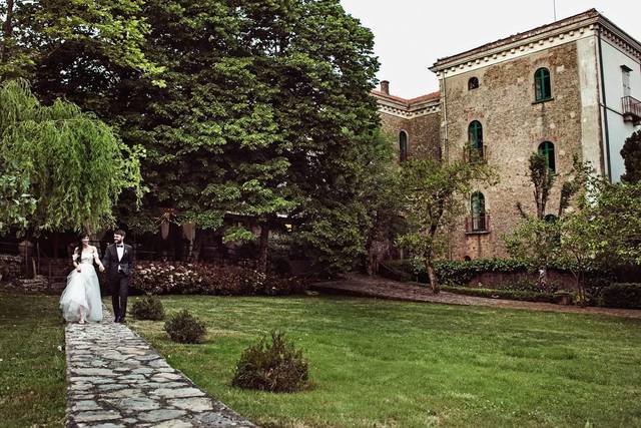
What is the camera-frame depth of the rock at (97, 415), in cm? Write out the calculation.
Edge pixels: (73, 417), (119, 414)
Physical span across the view ≈ 38.1 cm
Apparent span = √((119 − 73)² + (417 − 414)²) = 46 px
Focal length ≈ 530 px
Distance = focal length × physical span / apparent span = 530 × 38.1 / 46 = 439.0 cm
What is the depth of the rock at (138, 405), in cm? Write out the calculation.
Edge pixels: (118, 404), (159, 404)
Physical span across the view ≈ 36.9 cm
Apparent span = 159 − 118 = 41 px
Distance = focal length × physical span / apparent span = 530 × 36.9 / 41 = 477.0 cm
